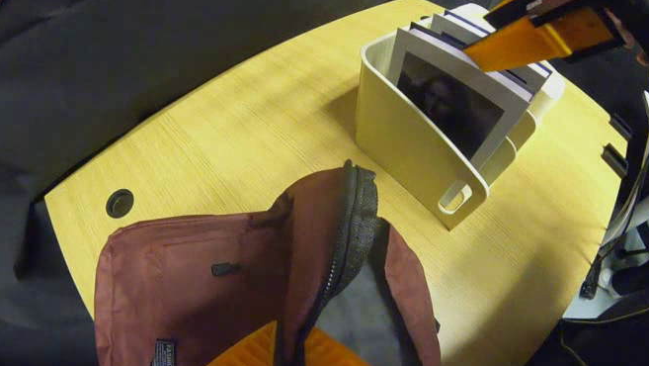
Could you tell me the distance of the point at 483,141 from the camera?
1.085ft

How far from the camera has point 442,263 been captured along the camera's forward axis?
40.1 centimetres

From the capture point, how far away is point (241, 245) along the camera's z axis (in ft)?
1.104

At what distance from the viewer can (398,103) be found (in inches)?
13.24

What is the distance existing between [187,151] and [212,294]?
10.94 inches

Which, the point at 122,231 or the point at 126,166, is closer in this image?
the point at 122,231

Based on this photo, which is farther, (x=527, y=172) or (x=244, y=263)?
(x=527, y=172)

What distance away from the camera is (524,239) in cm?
42.0

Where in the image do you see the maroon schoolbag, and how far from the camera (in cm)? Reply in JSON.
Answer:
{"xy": [202, 295], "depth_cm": 30.0}

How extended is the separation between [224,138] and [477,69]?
0.383 metres

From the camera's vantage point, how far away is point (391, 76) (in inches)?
14.59

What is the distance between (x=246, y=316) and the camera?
28.7 cm

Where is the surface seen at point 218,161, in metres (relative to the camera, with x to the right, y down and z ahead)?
(-0.161, -0.038, 0.465)

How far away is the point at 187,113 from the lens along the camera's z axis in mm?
510

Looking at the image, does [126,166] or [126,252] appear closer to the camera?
[126,252]

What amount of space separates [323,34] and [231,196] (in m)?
0.443

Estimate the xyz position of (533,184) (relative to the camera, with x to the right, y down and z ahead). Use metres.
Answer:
(0.369, -0.003, 0.467)

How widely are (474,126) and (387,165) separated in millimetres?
155
